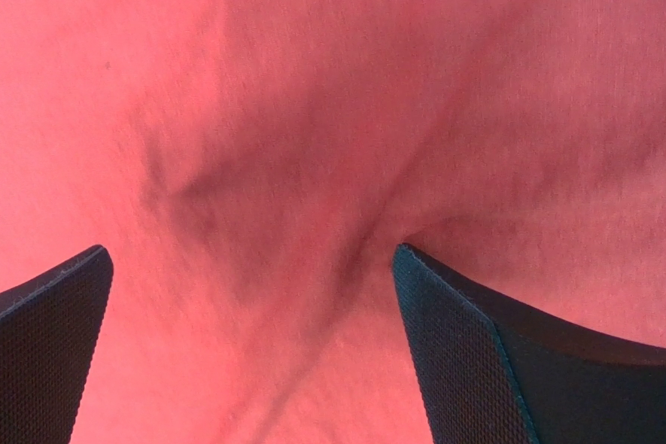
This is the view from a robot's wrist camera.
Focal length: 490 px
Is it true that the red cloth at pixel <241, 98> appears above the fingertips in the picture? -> Yes
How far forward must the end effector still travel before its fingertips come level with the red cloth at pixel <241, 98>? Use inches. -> 1.5 inches
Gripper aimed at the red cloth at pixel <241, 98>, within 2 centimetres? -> No
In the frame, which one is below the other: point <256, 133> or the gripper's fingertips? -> The gripper's fingertips
